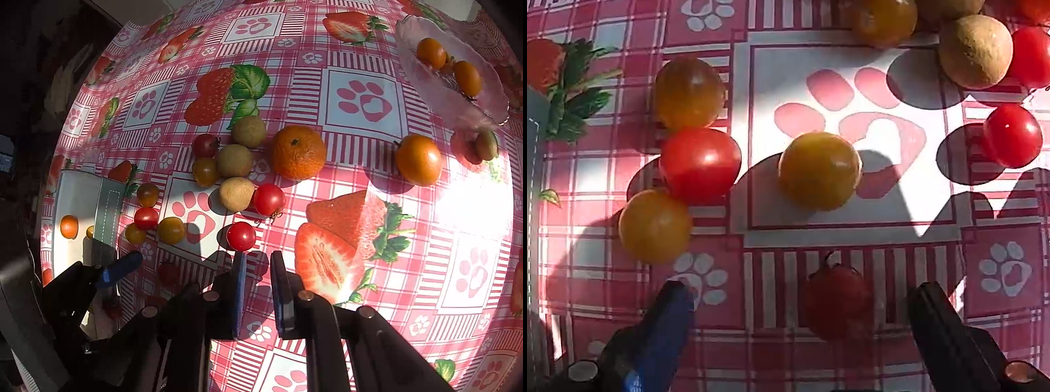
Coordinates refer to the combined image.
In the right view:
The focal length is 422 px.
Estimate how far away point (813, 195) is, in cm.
11.6
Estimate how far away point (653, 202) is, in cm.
11.4
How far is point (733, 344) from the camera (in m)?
0.12
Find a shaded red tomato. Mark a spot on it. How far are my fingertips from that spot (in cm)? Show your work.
Where the fingertips would meet: pixel (799, 287), depth ≈ 13.1 cm
Shaded red tomato: pixel (837, 302), depth ≈ 11.1 cm
Forward = object depth − fingertip depth = 11.1 − 13.1 = -2.0 cm
Right of the fingertips ≈ 1.0 cm
Down from the fingertips ≈ -0.1 cm
Total distance = √(forward² + right² + down²) = √((-2.0)² + 1.0² + (-0.1)²) = 2.2 cm
